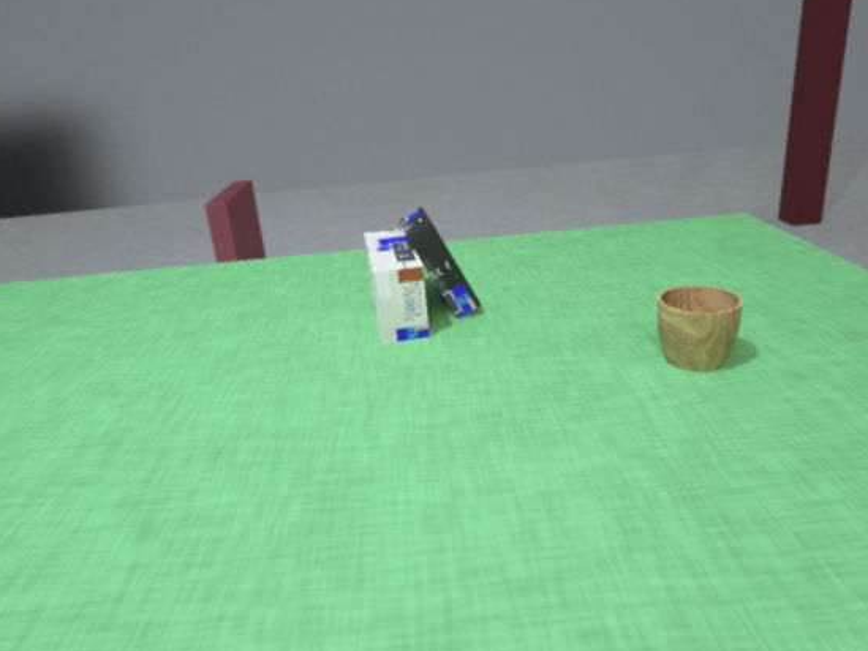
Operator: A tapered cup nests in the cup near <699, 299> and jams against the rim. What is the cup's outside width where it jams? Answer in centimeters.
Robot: 5 centimeters.
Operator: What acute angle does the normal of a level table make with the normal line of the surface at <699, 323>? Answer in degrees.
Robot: 89°.
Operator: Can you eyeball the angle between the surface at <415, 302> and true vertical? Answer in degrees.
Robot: 0°.
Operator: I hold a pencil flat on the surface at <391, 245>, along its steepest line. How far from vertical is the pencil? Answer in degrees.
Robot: 90°.
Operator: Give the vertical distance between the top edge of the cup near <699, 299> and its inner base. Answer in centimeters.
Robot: 4 centimeters.
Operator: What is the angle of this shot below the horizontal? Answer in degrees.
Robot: 23°.
